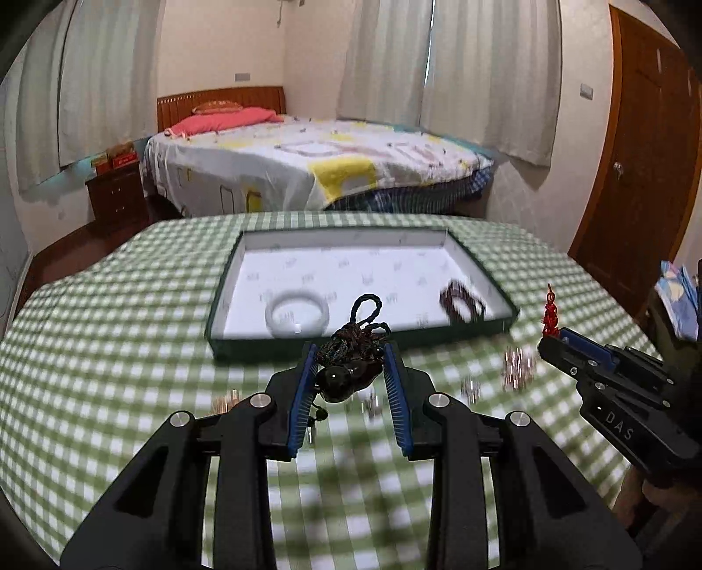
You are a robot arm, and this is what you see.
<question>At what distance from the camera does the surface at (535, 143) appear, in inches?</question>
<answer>46.0 in</answer>
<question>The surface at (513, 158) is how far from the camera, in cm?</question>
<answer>136.4 cm</answer>
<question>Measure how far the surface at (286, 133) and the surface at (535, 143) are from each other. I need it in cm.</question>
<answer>141.3 cm</answer>
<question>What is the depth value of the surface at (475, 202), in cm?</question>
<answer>168.4 cm</answer>
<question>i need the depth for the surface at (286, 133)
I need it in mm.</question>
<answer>1148 mm</answer>
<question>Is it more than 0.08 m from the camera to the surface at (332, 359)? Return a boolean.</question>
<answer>True</answer>
